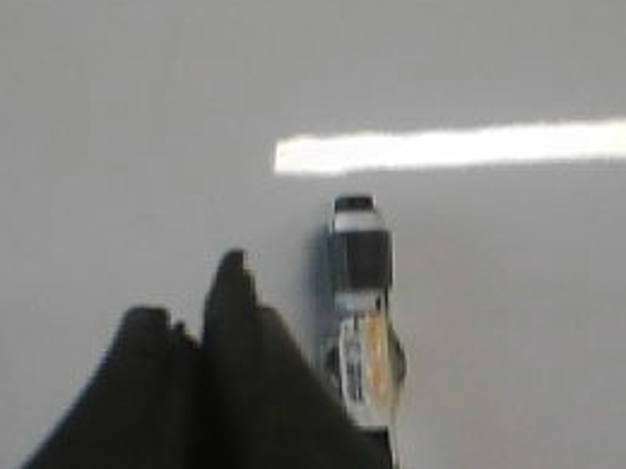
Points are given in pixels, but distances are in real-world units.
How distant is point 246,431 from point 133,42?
0.34 meters

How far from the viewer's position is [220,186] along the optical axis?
42.7cm

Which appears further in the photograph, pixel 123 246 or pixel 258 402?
pixel 123 246

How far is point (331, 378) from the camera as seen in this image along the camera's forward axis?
1.377ft

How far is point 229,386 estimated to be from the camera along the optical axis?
106mm

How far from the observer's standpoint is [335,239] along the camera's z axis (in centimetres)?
40.8

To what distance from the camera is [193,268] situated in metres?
0.43

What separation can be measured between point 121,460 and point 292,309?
13.37 inches

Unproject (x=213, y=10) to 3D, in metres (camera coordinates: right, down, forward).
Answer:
(-0.036, -0.082, 0.427)

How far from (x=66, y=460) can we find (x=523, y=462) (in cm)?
36.4

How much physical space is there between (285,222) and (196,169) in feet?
0.12

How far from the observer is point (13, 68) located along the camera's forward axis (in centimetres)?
42.1

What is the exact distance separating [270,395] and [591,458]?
35.9 centimetres

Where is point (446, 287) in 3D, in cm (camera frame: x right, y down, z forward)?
(4.8, 1.9, 43.5)

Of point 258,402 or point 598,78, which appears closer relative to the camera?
point 258,402

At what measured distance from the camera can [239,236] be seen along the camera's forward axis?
42.8 centimetres

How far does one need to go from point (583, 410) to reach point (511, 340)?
1.37 inches

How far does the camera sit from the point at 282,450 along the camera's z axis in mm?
92

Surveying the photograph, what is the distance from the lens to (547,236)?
0.44m

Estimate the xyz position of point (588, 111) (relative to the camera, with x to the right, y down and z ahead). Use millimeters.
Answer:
(100, -45, 438)

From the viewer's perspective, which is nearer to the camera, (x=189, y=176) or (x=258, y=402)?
(x=258, y=402)
